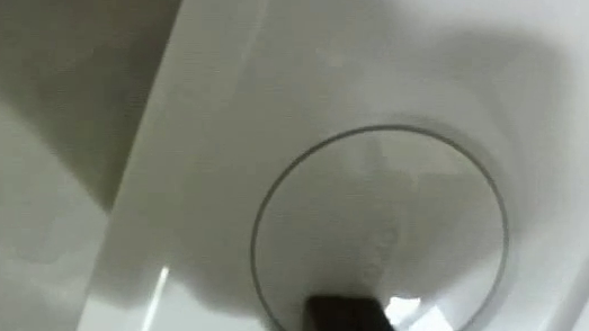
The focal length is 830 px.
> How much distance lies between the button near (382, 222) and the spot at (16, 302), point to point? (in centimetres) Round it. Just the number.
20
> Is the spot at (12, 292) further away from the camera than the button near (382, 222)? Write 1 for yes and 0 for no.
1
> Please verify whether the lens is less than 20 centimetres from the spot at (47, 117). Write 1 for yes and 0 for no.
0
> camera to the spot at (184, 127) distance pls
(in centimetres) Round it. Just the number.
17
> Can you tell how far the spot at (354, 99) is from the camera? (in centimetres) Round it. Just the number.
18
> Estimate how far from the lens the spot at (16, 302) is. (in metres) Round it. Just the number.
0.33
